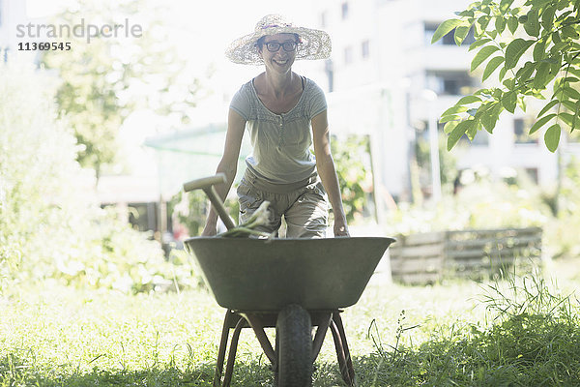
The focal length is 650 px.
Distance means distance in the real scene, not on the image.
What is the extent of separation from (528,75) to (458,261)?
5.58m

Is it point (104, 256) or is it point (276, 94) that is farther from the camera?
point (104, 256)

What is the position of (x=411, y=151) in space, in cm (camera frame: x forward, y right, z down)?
(2959, 553, -192)

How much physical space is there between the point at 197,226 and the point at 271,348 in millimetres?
6605

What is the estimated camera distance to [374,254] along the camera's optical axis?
2.54m

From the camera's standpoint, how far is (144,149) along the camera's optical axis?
12172mm

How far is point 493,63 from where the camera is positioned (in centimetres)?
306

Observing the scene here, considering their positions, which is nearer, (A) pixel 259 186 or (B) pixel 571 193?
(A) pixel 259 186

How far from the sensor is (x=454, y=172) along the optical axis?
93.4ft

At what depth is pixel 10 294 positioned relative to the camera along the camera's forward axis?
5.24 metres

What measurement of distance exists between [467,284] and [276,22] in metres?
5.04

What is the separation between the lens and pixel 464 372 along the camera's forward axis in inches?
118

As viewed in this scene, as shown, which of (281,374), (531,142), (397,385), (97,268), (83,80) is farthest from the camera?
(531,142)

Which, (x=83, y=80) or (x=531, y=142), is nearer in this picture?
(x=83, y=80)

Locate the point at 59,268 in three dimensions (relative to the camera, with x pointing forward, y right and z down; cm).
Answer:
(632, -225, 73)

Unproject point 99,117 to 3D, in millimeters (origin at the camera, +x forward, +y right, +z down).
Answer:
(12789, -3763, -1496)

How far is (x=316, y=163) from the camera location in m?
3.32

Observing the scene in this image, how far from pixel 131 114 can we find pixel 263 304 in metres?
11.3

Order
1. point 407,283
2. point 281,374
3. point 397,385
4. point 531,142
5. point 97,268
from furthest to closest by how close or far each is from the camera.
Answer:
point 531,142, point 407,283, point 97,268, point 397,385, point 281,374

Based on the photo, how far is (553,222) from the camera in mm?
12539

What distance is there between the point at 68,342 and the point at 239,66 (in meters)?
1.93

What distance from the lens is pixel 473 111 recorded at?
3.15 m

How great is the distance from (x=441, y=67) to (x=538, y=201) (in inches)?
644
